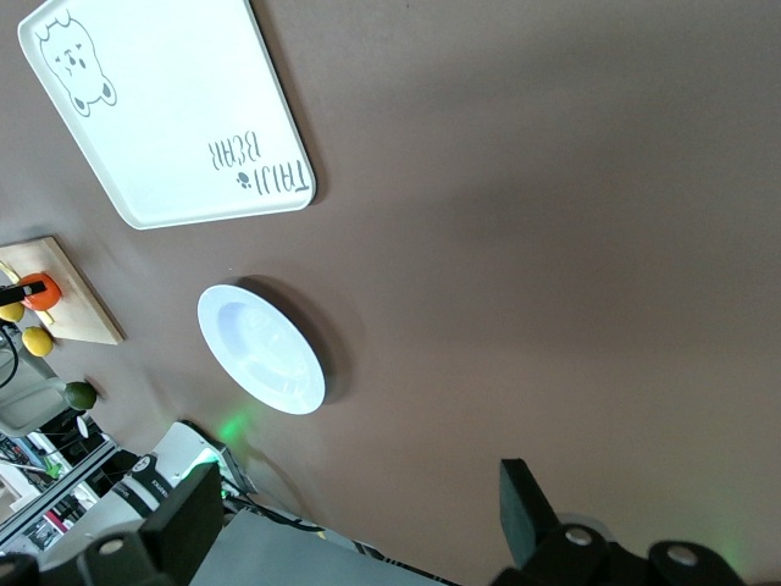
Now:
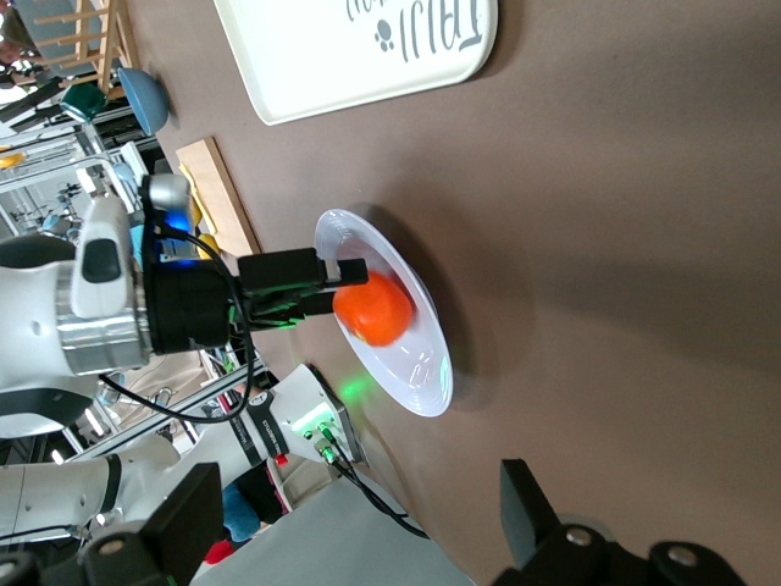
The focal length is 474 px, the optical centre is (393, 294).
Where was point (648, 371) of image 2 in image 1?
[424, 339]
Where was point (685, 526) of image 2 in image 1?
[462, 415]
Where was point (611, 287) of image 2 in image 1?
[398, 301]
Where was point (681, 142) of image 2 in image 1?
[408, 234]
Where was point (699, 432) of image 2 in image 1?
[452, 361]
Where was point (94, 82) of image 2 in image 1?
out of view
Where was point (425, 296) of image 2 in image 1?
[296, 329]
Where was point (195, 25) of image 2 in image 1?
[37, 149]
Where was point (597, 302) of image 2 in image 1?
[393, 310]
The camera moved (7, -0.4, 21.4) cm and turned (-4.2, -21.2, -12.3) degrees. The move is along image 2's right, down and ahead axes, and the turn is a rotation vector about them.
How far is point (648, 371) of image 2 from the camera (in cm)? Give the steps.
Match in image 1: (424, 339)
Lens distortion: small
Corrected for the turn = (424, 339) rotated by (4.2, 21.2, 12.3) degrees = (603, 333)
Parallax in x = 603 - 648 = -45 px
Pixels from centre = 603 - 393 = 210 px
Depth = (focal length × move right - pixels from centre × move ahead) / parallax = (474 × 7 - 210 × 21.4) / (-45) = (3318 - 4494) / (-45) = -1176 / (-45) = 26.1 cm
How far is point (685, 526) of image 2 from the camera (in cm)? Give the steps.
Match in image 1: (462, 415)
Lens distortion: small
Corrected for the turn = (462, 415) rotated by (4.2, 21.2, 12.3) degrees = (628, 424)
Parallax in y = 424 - 526 = -102 px
Pixels from centre = 424 - 294 = 130 px
Depth = (focal length × move down - pixels from centre × move ahead) / parallax = (474 × (-0.4) - 130 × 21.4) / (-102) = (-189.6 - 2782) / (-102) = -2971.6 / (-102) = 29.1 cm
